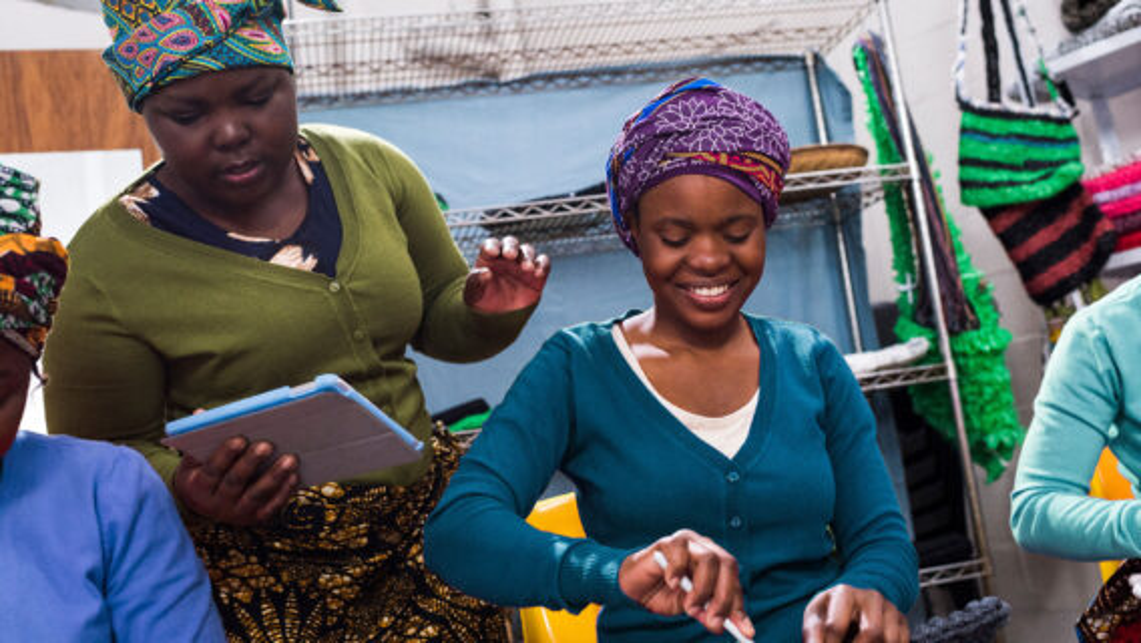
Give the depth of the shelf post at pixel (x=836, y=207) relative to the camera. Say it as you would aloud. Three hundred thirty-three centimetres
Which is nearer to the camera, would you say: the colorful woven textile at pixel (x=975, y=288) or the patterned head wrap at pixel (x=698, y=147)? The patterned head wrap
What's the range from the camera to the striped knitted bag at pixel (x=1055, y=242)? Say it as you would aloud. Two hundred eighty-five centimetres
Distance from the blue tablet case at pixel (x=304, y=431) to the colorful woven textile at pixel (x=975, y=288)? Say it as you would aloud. One hundred seventy centimetres
